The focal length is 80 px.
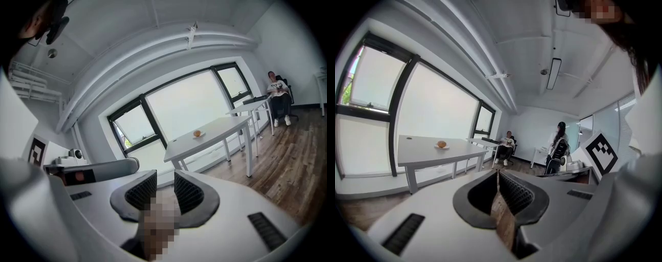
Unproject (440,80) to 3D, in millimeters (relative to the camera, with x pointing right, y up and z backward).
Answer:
(-962, 844, -985)

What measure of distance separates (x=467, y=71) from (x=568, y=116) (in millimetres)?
3806

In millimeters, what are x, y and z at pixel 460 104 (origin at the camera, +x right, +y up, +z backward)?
(-806, 560, -1481)

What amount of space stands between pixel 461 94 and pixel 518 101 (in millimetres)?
2702

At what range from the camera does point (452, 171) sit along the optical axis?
122.7cm

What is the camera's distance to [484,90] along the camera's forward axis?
5.270 feet

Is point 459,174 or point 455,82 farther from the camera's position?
point 459,174

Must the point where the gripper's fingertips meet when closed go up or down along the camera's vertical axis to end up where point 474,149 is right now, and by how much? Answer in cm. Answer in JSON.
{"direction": "down", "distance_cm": 16.6}

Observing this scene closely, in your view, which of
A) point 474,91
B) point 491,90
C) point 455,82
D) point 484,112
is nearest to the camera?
point 455,82

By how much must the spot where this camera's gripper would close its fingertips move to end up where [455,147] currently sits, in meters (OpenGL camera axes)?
(-0.467, -0.123, -0.646)

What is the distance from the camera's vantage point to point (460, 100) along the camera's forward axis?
1473mm

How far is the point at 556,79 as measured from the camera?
1979mm

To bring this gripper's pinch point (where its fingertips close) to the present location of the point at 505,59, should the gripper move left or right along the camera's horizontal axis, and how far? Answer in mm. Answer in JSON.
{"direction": "right", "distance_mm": 220}

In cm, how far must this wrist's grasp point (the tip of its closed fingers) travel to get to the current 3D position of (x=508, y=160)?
259.6

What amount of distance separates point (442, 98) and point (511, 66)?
2275 millimetres

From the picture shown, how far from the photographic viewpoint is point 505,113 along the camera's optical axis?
302.0cm

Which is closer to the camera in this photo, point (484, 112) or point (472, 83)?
point (472, 83)

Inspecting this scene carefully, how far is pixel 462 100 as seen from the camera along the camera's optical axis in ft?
5.00

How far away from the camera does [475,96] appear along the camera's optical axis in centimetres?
175.6

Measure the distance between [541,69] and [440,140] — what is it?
2985 mm

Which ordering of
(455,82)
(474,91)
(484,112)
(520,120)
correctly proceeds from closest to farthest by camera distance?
(455,82) → (474,91) → (484,112) → (520,120)

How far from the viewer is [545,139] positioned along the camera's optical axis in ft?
9.26

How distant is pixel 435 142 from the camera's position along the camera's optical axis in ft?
2.23

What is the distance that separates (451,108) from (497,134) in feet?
5.64

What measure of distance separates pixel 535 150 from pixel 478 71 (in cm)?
317.2

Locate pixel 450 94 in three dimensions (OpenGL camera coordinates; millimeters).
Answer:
(-886, 679, -1231)

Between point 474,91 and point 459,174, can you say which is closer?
point 459,174
